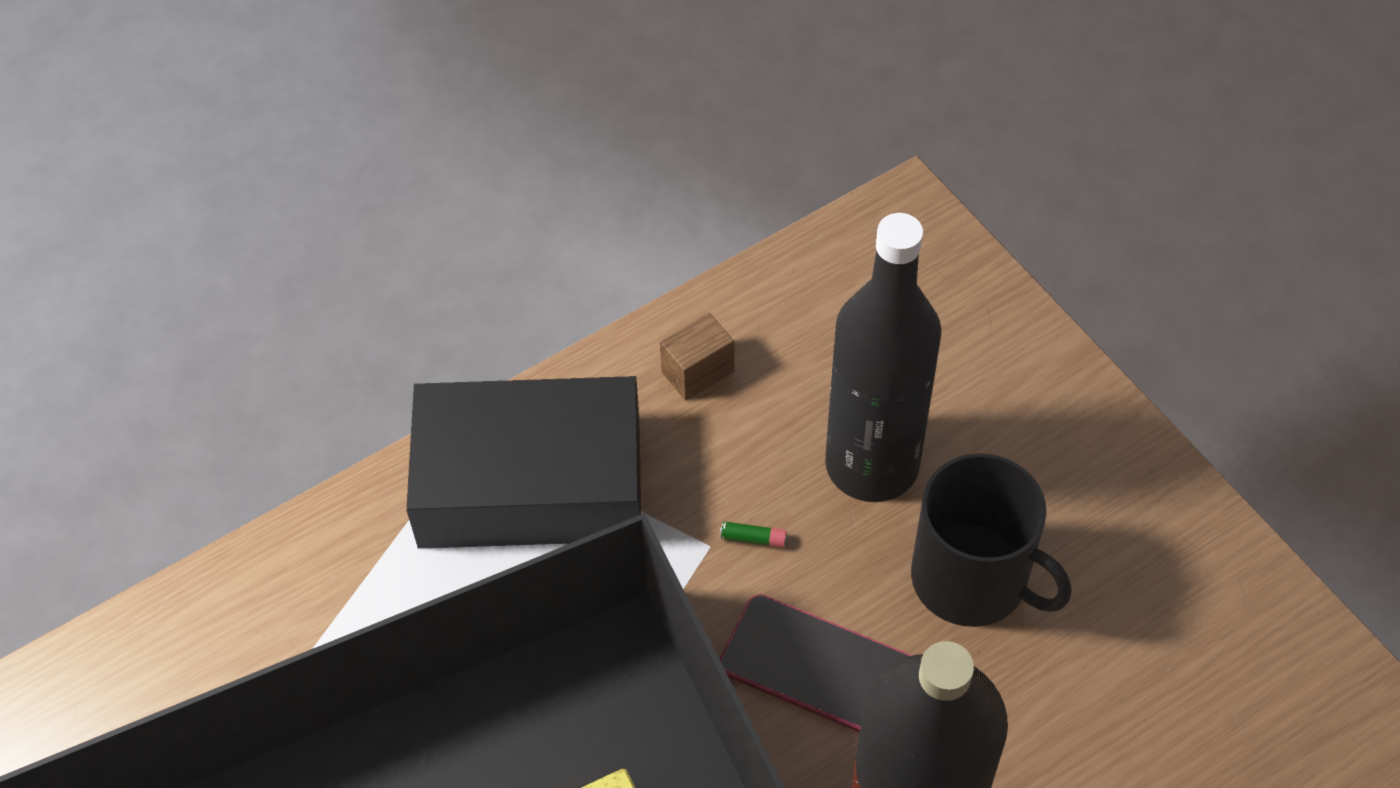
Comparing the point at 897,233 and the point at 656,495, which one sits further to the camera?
the point at 656,495

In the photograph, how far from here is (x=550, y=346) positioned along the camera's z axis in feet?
7.818

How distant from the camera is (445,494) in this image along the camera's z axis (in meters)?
1.439

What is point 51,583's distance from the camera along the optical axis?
221.3cm

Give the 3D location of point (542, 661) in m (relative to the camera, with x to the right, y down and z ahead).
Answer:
(-0.118, 0.201, 1.429)

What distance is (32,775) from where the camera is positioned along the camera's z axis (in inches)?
50.07

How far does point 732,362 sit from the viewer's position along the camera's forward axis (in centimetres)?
155.7

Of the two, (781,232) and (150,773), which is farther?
(781,232)

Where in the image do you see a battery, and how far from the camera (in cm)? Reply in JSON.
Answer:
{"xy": [753, 534], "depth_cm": 147.3}

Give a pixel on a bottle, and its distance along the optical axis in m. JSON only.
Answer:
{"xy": [931, 724], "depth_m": 1.108}

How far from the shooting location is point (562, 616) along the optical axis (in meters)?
1.426

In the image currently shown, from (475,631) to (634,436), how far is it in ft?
0.646

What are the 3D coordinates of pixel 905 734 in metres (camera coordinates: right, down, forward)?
(0.121, 0.201, 1.120)

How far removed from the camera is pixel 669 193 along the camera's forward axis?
2512mm

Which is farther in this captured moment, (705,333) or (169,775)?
(705,333)

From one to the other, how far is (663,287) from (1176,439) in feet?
3.322

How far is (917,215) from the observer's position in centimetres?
165.6

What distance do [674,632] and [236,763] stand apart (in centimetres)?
33.3
